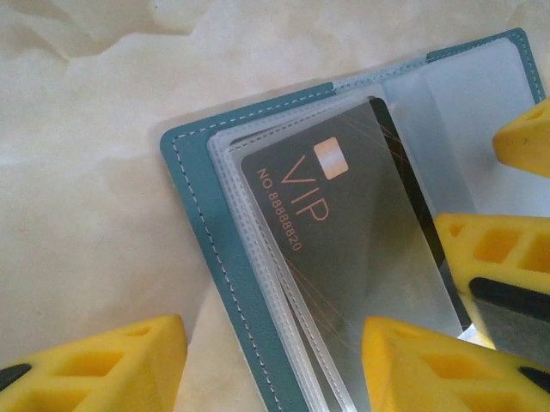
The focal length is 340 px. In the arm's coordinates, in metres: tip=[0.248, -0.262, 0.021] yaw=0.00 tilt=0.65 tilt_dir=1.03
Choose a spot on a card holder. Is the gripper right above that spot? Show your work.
Card holder: at (193, 172)
Where the gripper would land: (270, 330)
Error right in the picture: about -0.022 m
Error up in the picture: about 0.044 m
Picture right, in the arm's axes = (cos(yaw), sin(yaw)) = (cos(0.00), sin(0.00)) = (1.000, 0.000)
Picture up, in the arm's axes = (-sin(yaw), cos(yaw)) = (0.000, 1.000)
Move = error right * picture right + error up * picture up = -0.022 * (1.000, 0.000) + 0.044 * (0.000, 1.000) = (-0.022, 0.044) m
New position = tip + move = (0.248, -0.262) + (-0.022, 0.044) = (0.226, -0.218) m
Distance to move = sqrt((-0.022)^2 + 0.044^2) = 0.049 m
Lined up (within 0.02 m)? 0.049 >= 0.02, so no
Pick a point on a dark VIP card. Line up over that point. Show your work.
Dark VIP card: at (343, 240)
Where the gripper would land: (270, 330)
Error right in the picture: about 0.022 m
Error up in the picture: about 0.026 m
Picture right, in the arm's axes = (cos(yaw), sin(yaw)) = (cos(0.00), sin(0.00)) = (1.000, 0.000)
Picture up, in the arm's axes = (-sin(yaw), cos(yaw)) = (0.000, 1.000)
Move = error right * picture right + error up * picture up = 0.022 * (1.000, 0.000) + 0.026 * (0.000, 1.000) = (0.022, 0.026) m
New position = tip + move = (0.248, -0.262) + (0.022, 0.026) = (0.270, -0.236) m
Distance to move = sqrt(0.022^2 + 0.026^2) = 0.034 m
Lined up before the move (within 0.02 m)? 0.034 >= 0.02, so no
